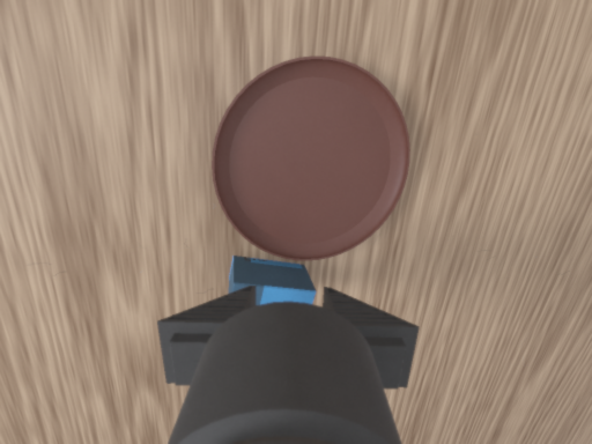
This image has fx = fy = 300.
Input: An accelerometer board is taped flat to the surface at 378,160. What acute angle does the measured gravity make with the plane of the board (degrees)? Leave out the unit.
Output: 90
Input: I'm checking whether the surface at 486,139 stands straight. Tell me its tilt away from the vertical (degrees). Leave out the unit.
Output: 90
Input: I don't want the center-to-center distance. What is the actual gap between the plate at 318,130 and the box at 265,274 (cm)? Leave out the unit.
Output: 0.7
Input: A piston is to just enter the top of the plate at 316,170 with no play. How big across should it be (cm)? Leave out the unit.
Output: 12.9
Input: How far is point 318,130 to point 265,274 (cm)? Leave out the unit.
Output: 10.1
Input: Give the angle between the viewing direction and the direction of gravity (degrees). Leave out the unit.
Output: 24
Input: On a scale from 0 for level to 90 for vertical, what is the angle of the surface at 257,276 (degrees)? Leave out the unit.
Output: 90
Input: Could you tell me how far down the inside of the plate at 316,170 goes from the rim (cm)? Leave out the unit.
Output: 0.8
